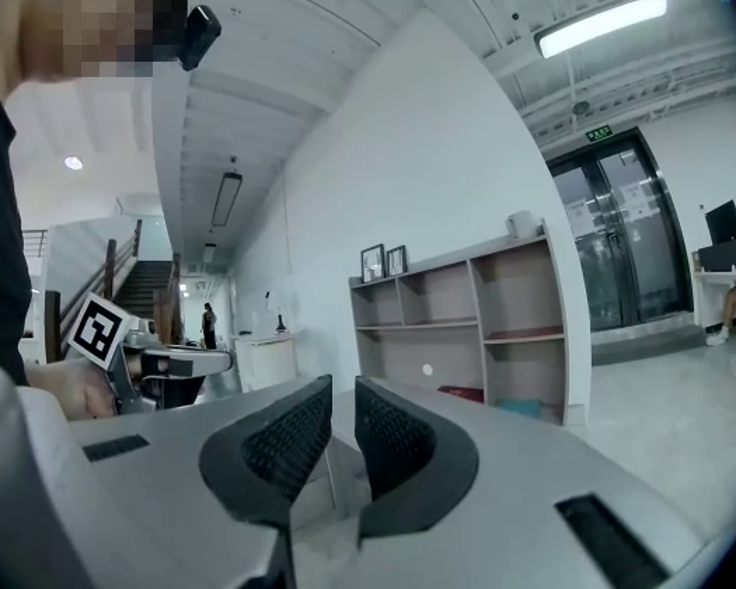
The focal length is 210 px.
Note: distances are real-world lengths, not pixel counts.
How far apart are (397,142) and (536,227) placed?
81.2 centimetres

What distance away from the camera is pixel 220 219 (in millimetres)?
2280

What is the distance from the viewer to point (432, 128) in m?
0.815

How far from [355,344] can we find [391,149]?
115.9cm

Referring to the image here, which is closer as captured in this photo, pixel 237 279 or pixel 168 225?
pixel 168 225

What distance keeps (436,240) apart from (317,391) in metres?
0.899

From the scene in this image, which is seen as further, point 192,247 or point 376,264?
point 192,247

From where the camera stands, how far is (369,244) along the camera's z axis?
3.844ft

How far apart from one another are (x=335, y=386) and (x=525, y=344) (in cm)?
125.2

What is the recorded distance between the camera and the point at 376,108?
1028 millimetres

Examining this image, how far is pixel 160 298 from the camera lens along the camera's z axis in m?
1.682

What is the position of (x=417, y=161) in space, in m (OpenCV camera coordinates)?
(0.249, -0.629, 0.900)

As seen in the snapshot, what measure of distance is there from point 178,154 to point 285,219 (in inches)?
50.94

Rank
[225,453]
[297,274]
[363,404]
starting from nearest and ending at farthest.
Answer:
[225,453] → [363,404] → [297,274]

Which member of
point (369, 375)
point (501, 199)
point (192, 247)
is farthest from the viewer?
point (192, 247)

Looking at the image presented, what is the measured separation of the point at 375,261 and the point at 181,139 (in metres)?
2.065

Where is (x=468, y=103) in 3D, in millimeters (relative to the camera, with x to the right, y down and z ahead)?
(464, -807, 672)

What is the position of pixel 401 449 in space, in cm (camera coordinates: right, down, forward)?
(1.5, 6.4, 7.8)

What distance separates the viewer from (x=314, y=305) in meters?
1.640

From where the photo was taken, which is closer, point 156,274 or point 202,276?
point 156,274

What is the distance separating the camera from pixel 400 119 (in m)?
0.927

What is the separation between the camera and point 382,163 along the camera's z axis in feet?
3.452

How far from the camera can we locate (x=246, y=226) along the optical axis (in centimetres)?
323.7
